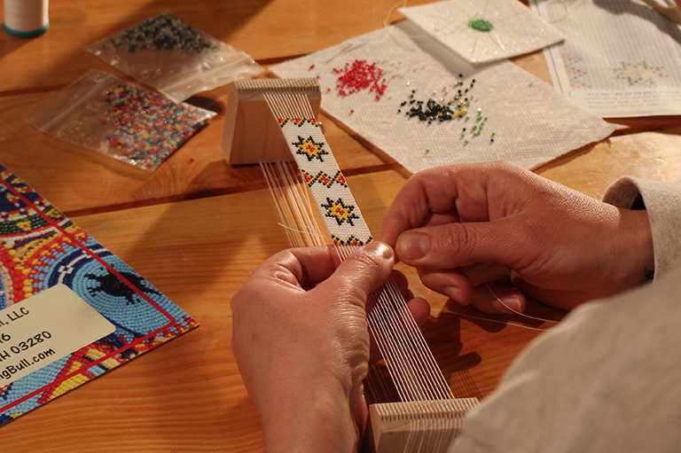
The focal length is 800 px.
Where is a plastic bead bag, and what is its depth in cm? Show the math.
Location: (118, 119)
Endpoints: (33, 108), (196, 129)
Span in the image = sqrt((196 - 33)^2 + (129 - 108)^2) = 164 px
Actual span: about 9.5 cm
Depth = focal length * actual span / span in the image = 800 * 9.5 / 164 = 46.3 cm
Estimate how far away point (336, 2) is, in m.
0.60
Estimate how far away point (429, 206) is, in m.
0.41
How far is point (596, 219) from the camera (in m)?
0.38
